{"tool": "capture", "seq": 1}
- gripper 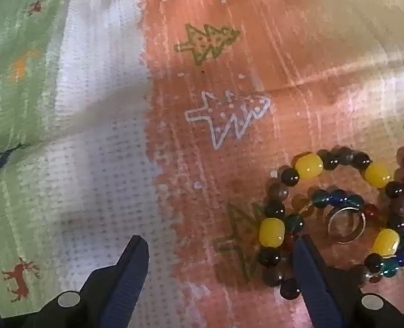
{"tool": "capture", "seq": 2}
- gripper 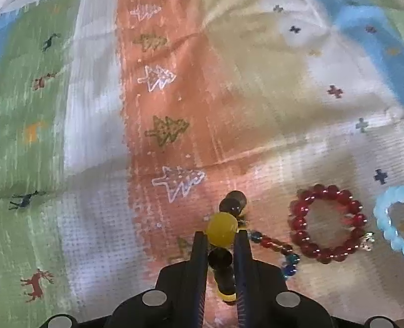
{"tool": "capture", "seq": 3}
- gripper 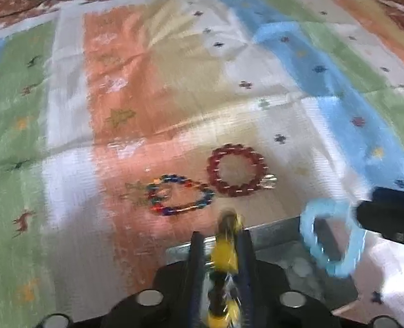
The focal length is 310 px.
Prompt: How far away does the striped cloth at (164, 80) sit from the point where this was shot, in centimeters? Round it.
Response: 44 cm

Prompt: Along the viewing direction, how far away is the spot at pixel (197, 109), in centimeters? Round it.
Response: 40 cm

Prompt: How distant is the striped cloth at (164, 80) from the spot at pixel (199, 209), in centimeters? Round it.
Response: 22 cm

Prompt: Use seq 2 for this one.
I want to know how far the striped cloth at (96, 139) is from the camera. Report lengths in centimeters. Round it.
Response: 28 cm

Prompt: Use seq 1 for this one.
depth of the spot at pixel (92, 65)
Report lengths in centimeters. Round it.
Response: 19 cm

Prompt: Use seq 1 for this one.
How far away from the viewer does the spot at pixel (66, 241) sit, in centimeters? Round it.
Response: 14 cm

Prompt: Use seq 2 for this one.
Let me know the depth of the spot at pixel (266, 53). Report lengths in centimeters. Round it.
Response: 34 cm

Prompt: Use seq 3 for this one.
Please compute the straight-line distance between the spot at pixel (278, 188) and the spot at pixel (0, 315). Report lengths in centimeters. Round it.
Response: 33 cm

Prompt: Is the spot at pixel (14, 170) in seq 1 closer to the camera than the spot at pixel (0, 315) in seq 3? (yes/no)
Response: yes

